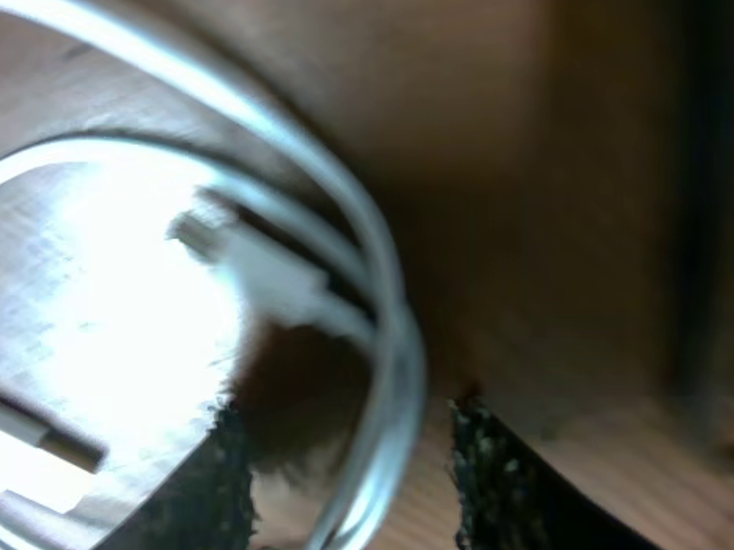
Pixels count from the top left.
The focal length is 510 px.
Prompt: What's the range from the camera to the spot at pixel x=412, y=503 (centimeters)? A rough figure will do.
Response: about 10 centimeters

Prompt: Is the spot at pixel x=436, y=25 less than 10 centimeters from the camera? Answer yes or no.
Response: yes

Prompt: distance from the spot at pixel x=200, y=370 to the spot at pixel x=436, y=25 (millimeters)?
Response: about 67 millimeters

